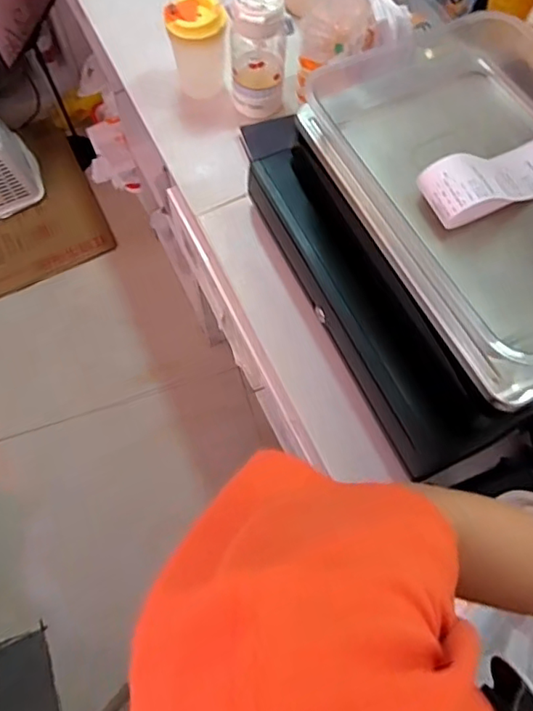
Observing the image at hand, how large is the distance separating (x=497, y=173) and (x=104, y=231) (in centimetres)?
118.3

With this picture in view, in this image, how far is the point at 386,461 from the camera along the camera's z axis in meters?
0.65

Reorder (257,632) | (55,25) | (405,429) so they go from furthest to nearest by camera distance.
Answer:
(55,25)
(405,429)
(257,632)

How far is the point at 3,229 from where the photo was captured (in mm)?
1451

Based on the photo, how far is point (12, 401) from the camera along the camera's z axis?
57.56 inches

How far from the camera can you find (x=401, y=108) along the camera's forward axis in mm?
592

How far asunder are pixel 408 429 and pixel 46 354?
116.9 centimetres

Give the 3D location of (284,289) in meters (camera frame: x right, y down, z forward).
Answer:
(0.022, -0.090, 0.704)

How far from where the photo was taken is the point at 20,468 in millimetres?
1461

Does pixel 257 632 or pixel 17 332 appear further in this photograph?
pixel 17 332

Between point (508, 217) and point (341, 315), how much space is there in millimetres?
195

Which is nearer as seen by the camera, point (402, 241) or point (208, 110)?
point (402, 241)

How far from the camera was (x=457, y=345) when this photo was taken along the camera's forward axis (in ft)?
1.66

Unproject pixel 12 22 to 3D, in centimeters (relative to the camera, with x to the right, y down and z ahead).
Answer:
(-57.0, -74.7, 112.5)

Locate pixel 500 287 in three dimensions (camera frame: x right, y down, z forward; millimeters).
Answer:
(219, -68, 525)

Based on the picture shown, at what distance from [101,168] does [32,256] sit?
0.35 metres

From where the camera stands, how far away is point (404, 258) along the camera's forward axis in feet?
1.73

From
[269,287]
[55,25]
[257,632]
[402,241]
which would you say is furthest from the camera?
[55,25]

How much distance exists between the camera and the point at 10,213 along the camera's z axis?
144.9 centimetres

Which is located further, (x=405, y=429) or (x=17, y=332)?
(x=17, y=332)

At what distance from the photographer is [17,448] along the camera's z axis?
1459mm

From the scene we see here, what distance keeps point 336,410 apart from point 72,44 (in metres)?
1.29

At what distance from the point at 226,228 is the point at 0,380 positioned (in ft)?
3.24
